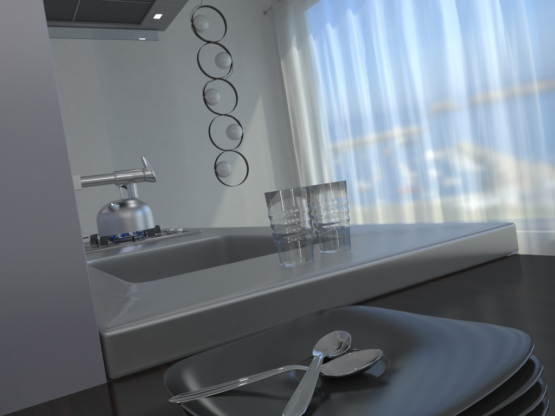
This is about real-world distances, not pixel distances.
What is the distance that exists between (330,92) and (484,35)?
1.72m

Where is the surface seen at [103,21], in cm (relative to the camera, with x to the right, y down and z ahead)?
(-91, -98, 252)

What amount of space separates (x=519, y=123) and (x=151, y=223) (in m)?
2.42

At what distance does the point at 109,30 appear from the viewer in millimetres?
2581

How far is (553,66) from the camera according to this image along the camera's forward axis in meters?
2.82

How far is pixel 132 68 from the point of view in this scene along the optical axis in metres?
4.78

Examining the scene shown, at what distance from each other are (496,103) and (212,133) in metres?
2.91

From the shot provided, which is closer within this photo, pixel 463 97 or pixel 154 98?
pixel 463 97

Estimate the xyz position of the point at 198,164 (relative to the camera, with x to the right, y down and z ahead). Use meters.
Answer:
(-0.83, -0.46, 5.07)

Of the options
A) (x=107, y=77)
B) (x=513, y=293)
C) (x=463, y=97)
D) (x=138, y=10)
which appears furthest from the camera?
(x=107, y=77)

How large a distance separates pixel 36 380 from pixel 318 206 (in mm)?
488

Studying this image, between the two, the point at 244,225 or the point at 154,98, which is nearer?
the point at 154,98

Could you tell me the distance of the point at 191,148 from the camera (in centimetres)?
504

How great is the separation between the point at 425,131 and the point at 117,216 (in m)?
2.69

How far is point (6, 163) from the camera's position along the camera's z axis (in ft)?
1.56

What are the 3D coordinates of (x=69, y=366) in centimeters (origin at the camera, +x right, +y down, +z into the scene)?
(-22, 16, 50)

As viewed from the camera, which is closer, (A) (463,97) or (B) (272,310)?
(B) (272,310)

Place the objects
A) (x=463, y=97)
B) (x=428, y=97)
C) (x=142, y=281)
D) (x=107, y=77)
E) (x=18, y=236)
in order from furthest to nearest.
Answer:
(x=107, y=77) > (x=428, y=97) > (x=463, y=97) > (x=142, y=281) > (x=18, y=236)

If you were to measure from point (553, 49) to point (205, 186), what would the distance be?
3.37 meters

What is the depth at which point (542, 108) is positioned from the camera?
2.96m

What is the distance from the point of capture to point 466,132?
3.41m

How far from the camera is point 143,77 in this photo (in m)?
4.83

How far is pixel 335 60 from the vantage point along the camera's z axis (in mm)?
4556
